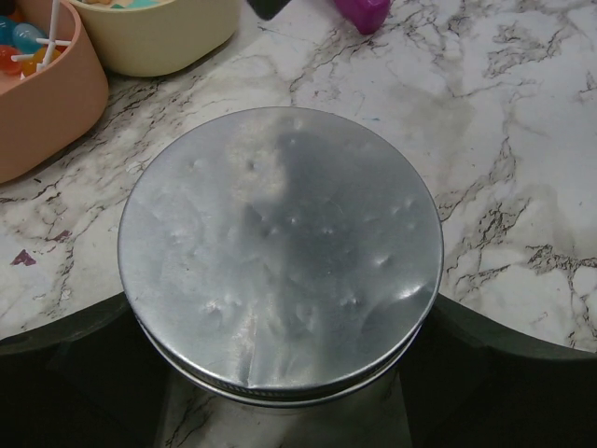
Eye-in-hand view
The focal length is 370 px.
Query: Judging by the image, how wide do you think the round silver tin at [281, 246] is? Report lengths in inches.
Result: 3.1 in
